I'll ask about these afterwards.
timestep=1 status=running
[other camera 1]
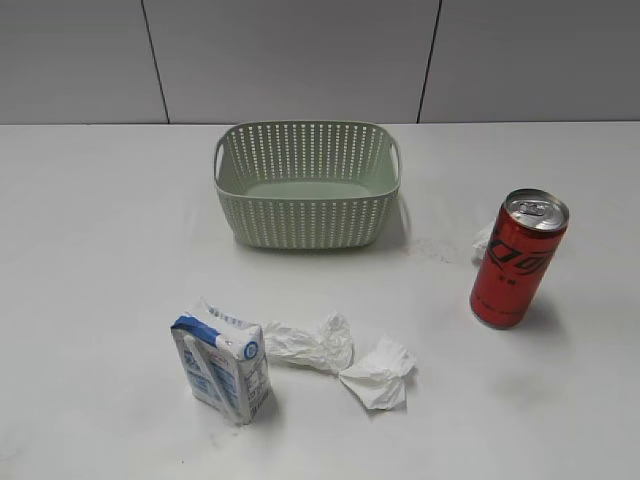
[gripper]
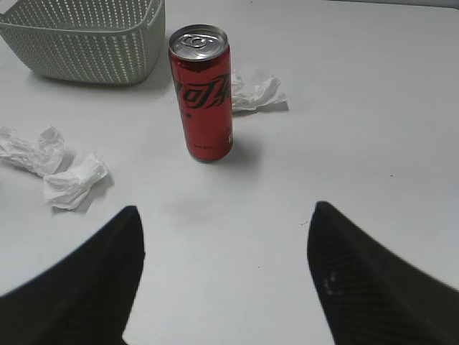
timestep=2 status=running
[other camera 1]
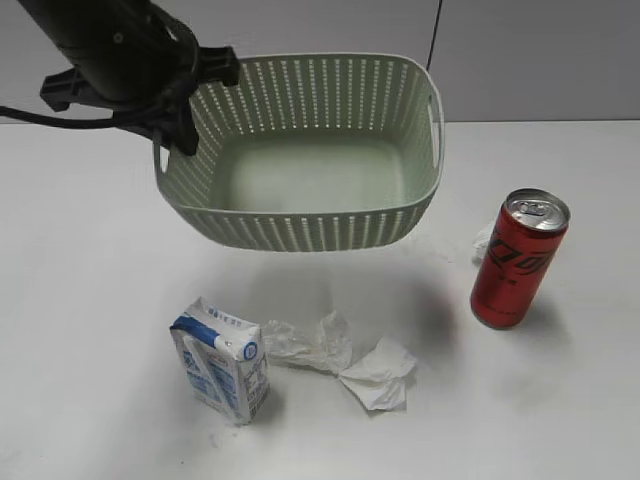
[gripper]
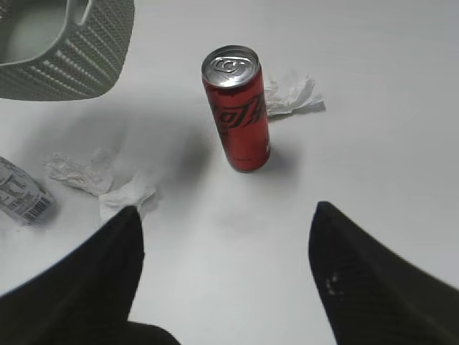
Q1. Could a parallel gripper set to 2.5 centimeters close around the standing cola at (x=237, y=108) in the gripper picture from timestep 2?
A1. no

